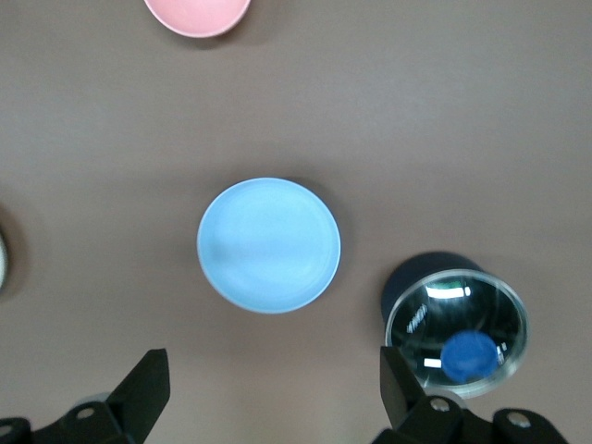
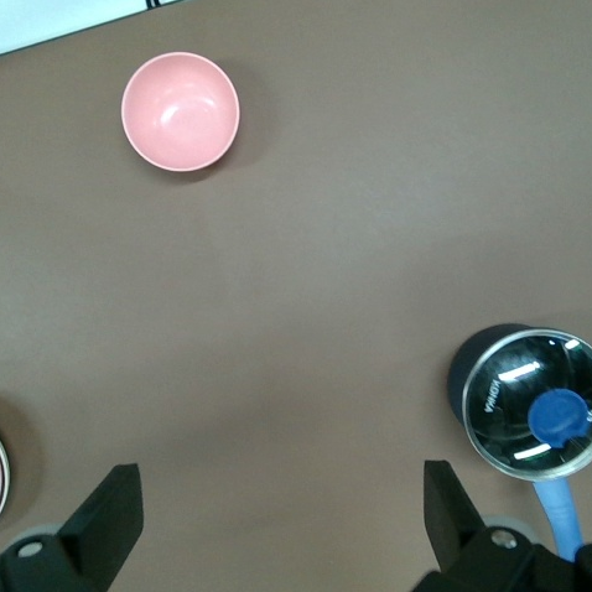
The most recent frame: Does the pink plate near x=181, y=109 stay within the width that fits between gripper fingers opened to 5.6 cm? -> Nope
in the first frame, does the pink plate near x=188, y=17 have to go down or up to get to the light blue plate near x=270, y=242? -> Down
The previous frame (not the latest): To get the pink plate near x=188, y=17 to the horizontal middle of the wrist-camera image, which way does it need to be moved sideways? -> Right
